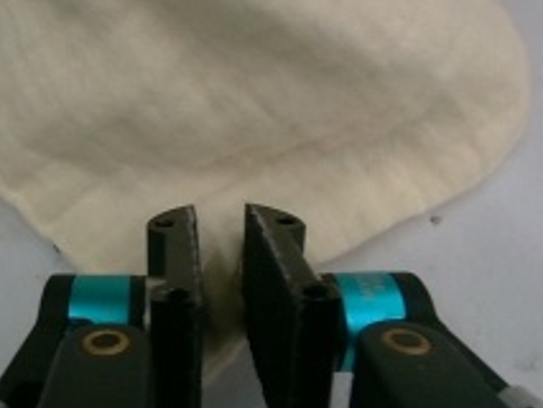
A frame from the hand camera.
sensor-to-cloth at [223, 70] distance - 10.7 cm
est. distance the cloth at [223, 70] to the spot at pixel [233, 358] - 5.3 cm
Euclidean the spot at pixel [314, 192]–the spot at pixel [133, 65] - 4.2 cm
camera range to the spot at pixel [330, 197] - 10.5 cm
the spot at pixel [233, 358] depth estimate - 9.3 cm
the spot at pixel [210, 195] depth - 10.3 cm
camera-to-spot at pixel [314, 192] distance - 10.5 cm
